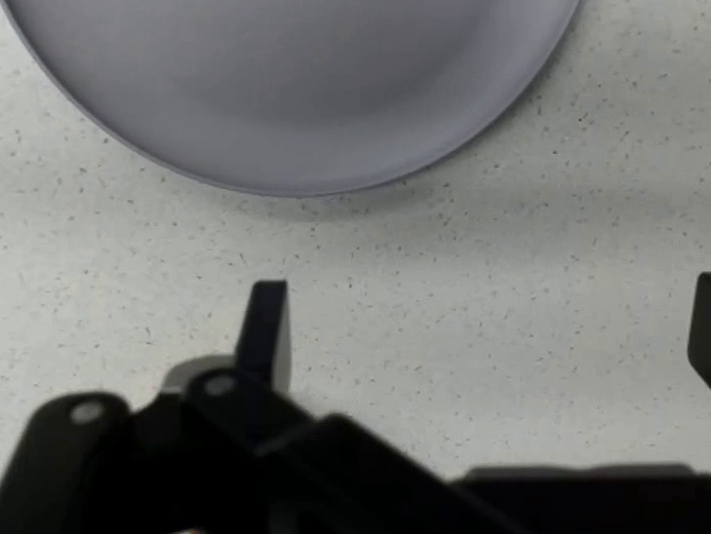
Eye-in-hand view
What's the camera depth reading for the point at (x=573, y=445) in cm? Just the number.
51.1
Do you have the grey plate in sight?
Yes.
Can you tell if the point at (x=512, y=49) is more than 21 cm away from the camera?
Yes.
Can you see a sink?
No.
